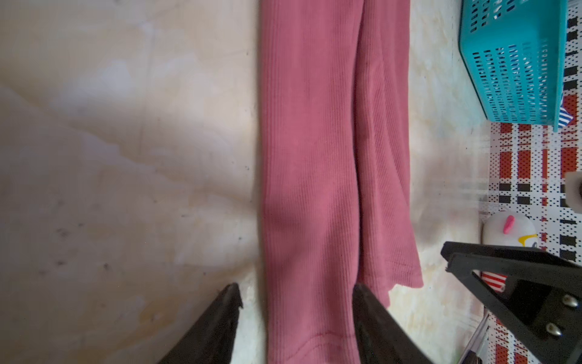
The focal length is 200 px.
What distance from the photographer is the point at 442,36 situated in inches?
11.02

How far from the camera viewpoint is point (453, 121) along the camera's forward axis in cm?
32.1

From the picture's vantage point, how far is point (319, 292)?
0.124 meters

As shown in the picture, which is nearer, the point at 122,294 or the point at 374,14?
the point at 122,294

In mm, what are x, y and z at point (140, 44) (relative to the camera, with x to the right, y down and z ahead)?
(-55, -46, 73)

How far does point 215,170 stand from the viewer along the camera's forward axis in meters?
0.091

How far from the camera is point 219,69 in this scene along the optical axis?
90 millimetres

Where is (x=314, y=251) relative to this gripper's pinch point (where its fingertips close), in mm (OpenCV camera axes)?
(13, -11, 25)

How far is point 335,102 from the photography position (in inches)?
4.98

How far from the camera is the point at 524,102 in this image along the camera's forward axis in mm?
389

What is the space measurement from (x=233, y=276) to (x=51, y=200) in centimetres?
6.8

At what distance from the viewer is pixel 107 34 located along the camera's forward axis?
68 mm

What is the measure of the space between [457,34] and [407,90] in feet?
0.776

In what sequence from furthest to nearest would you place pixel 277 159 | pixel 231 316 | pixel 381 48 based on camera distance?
pixel 381 48 → pixel 277 159 → pixel 231 316

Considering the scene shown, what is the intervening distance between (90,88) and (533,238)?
650mm

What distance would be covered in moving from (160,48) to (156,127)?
2.8cm

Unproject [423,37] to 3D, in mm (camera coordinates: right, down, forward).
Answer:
(153, -156, 237)

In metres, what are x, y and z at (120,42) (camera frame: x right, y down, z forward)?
(-0.059, -0.044, 0.070)

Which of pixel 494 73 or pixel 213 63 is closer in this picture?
pixel 213 63

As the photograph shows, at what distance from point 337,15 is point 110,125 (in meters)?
0.131

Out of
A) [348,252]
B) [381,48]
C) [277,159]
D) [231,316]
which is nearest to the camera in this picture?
[231,316]

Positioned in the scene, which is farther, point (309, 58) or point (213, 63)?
point (309, 58)

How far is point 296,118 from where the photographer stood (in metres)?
0.112

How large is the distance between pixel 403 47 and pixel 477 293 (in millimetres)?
215

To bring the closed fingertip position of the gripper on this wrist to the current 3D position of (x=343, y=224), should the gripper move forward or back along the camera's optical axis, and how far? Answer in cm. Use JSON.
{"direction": "forward", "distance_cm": 3.2}

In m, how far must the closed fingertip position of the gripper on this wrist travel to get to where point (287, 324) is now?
0.025

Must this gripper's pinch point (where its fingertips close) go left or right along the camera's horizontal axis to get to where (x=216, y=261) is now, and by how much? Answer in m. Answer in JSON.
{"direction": "left", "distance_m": 0.034}
